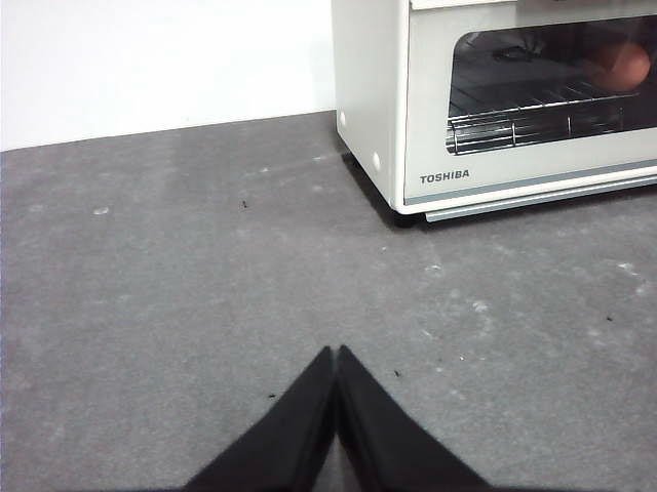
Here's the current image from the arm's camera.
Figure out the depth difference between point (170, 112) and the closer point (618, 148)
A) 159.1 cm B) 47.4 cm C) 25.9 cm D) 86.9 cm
C
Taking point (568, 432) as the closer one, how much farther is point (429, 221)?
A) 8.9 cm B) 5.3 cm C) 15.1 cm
C
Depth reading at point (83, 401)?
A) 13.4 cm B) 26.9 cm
B
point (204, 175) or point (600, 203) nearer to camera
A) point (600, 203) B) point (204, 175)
A
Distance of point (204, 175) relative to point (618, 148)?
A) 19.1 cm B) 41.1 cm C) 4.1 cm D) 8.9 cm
B
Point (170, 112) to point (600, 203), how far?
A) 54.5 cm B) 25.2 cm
A
